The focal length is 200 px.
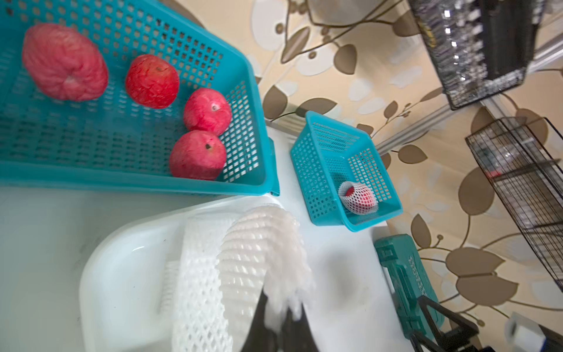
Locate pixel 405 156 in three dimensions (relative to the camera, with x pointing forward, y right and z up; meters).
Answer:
(0.763, 0.487, 0.067)

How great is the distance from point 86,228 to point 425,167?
2.924ft

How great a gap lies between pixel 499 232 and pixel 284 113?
27.23 inches

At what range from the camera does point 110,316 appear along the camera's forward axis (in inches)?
7.65

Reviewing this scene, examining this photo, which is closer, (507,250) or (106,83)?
(106,83)

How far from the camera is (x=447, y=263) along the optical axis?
0.64 m

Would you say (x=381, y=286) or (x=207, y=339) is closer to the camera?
(x=207, y=339)

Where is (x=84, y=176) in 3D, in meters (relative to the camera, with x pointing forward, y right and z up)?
(0.148, -0.148, -0.001)

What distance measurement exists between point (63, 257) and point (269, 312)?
0.800ft

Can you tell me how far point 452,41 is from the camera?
243 mm

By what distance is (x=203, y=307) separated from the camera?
199mm

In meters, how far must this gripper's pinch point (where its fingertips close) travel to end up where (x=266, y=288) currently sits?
0.02

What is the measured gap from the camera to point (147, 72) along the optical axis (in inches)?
10.46

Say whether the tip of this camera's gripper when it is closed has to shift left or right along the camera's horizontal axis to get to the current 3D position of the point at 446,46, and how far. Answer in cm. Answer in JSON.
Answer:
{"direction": "right", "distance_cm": 21.0}

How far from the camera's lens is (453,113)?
2.172 feet

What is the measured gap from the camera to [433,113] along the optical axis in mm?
681

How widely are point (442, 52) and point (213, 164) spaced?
330 mm

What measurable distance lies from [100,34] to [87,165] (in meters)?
0.17

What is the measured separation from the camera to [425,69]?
497 mm

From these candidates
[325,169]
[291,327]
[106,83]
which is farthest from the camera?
[325,169]

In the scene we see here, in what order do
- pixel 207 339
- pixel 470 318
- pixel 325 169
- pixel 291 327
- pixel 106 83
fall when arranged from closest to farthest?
pixel 291 327 → pixel 207 339 → pixel 106 83 → pixel 325 169 → pixel 470 318

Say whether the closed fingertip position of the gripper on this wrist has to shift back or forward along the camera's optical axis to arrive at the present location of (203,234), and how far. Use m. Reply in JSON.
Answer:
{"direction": "forward", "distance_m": 0.126}

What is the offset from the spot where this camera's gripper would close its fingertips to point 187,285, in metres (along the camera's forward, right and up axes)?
(0.105, -0.095, -0.055)

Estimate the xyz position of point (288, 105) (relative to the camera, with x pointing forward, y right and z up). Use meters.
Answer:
(0.505, 0.021, 0.167)

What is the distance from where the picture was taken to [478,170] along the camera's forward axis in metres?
0.61

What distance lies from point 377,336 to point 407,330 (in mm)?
129
